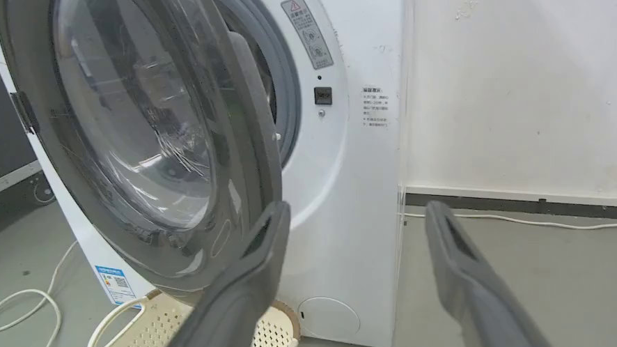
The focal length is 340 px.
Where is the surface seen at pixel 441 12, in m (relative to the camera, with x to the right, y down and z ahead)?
(0.321, -0.389, 0.806)

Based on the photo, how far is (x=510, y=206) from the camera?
0.939 metres

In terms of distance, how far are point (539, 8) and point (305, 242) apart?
0.754 metres

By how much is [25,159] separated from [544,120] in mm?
1597

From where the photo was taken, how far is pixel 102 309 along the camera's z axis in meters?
0.809

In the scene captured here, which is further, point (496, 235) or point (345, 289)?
point (496, 235)

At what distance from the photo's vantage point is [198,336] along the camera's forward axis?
66 millimetres

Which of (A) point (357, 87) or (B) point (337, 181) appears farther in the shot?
(B) point (337, 181)

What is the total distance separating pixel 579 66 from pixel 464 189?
42.0cm

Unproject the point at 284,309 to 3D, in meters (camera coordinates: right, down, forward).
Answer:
(-0.039, 0.222, 0.551)

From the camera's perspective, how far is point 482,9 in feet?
2.543

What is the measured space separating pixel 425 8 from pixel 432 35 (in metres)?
0.065

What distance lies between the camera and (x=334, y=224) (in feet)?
1.621

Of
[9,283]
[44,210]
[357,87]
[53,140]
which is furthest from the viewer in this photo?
[44,210]

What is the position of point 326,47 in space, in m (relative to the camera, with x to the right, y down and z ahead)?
(0.022, -0.146, 0.406)

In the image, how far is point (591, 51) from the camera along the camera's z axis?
0.734 meters

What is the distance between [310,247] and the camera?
1.731ft

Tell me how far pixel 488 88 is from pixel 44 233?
1400 millimetres

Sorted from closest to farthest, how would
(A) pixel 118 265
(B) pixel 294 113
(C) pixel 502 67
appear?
(B) pixel 294 113, (A) pixel 118 265, (C) pixel 502 67

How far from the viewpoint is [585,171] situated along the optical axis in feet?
2.755

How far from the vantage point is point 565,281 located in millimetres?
700

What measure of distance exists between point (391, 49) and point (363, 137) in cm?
10.6

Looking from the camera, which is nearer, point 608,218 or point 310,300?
point 310,300
